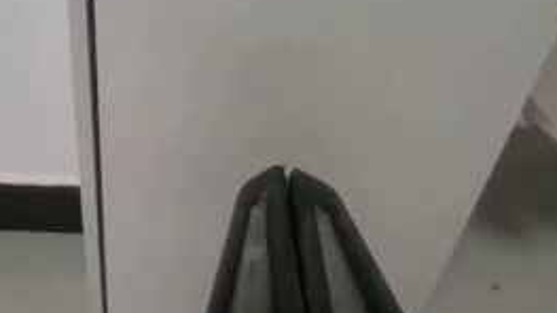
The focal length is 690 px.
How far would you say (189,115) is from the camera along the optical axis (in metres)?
0.305

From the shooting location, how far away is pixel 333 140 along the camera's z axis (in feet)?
1.070

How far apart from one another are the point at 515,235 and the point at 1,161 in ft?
1.448

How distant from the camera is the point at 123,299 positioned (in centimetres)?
38.2

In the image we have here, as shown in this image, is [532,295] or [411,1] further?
[532,295]

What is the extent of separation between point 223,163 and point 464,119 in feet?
0.368

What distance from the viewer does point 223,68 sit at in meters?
0.291

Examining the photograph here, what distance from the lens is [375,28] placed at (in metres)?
0.289

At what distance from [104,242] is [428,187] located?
167 mm

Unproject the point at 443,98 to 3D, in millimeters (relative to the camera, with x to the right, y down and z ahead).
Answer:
(72, -25, 319)

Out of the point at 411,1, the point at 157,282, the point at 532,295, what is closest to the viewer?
the point at 411,1

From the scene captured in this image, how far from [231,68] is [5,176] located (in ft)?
1.293

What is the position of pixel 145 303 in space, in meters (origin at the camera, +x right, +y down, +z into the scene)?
(-0.076, 0.084, 0.388)

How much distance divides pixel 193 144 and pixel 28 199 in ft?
1.193

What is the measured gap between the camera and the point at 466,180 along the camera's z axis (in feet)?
1.168

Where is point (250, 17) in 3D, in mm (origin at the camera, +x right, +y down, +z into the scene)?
(-11, -53, 277)

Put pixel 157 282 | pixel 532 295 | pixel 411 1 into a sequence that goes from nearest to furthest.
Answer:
pixel 411 1 < pixel 157 282 < pixel 532 295

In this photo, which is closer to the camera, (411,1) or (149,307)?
(411,1)

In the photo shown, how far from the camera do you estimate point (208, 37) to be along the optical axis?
0.280 m

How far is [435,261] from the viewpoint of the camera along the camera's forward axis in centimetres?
39.7

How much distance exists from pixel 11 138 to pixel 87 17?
359 mm

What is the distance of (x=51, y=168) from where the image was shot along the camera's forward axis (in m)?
0.610

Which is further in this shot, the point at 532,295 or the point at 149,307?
the point at 532,295
